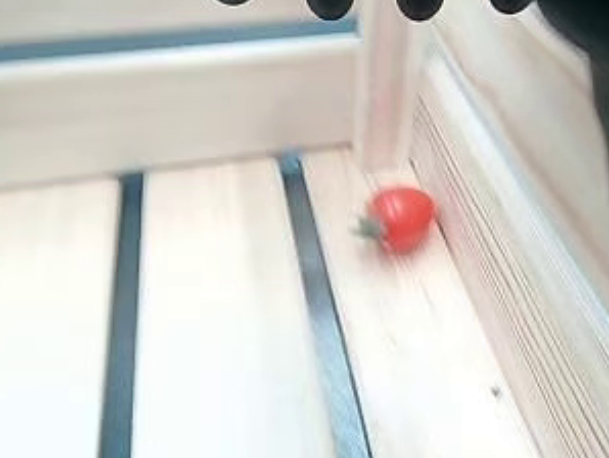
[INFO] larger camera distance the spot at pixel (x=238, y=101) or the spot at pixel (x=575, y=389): the spot at pixel (x=238, y=101)
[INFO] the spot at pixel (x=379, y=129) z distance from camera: 13 inches
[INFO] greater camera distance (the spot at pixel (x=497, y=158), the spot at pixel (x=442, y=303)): the spot at pixel (x=442, y=303)
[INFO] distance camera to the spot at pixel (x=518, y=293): 9 inches
